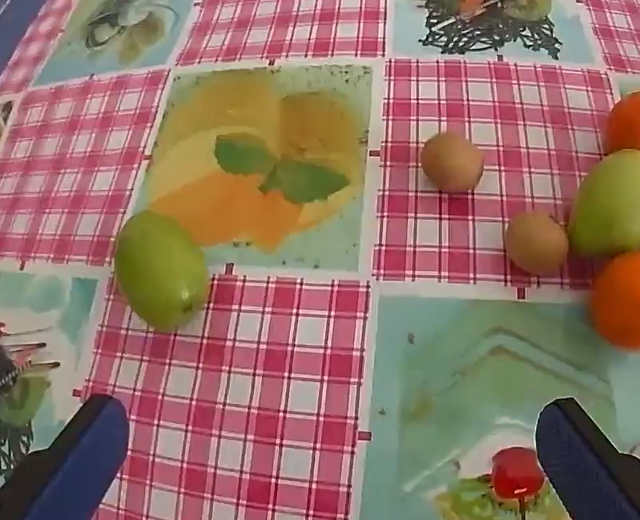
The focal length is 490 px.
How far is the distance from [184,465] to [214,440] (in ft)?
0.056

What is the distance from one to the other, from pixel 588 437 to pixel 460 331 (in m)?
0.106

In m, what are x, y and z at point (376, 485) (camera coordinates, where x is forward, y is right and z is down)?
(0.169, 0.021, 0.084)

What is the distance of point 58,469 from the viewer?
75mm

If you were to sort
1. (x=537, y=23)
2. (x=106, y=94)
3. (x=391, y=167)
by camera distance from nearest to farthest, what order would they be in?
1. (x=391, y=167)
2. (x=537, y=23)
3. (x=106, y=94)

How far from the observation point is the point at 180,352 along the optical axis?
0.661 ft

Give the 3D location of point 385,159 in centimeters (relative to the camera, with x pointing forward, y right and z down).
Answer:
(22.2, 3.0, -4.6)

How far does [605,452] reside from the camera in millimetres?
76

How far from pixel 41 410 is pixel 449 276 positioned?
0.196m

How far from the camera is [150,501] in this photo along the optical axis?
17.7cm

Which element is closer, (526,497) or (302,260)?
(526,497)

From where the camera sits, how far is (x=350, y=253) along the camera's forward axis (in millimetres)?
207

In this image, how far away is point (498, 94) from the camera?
8.90 inches

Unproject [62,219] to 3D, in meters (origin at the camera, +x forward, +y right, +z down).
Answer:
(0.240, -0.140, -0.022)

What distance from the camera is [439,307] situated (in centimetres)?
19.1

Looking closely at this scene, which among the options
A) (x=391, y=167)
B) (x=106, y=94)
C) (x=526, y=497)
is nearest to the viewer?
(x=526, y=497)

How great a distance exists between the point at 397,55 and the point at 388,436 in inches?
7.48

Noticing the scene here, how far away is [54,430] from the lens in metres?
0.195

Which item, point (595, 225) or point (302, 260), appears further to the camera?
point (302, 260)

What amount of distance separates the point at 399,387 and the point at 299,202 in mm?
92

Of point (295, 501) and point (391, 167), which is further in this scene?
point (391, 167)

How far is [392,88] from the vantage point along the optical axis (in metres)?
0.237

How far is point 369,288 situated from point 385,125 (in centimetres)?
8.3
